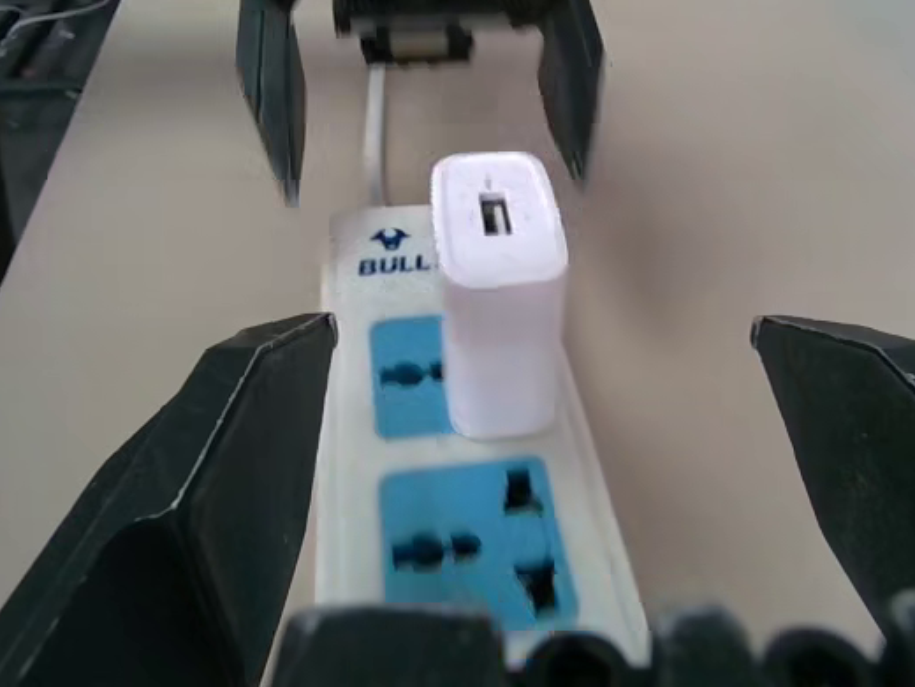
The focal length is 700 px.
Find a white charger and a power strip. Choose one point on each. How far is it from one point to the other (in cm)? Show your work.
White charger: at (495, 215), depth ≈ 14.6 cm
Power strip: at (433, 518), depth ≈ 14.8 cm
Difference across the image ≈ 6.5 cm
Depth difference = 14.8 − 14.6 = 0.2 cm
Total distance = √(difference across the image² + depth difference²) = √(6.5² + 0.2²) = 6.5 cm
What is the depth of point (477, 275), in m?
0.135
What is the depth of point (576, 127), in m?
0.202
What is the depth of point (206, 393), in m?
0.070
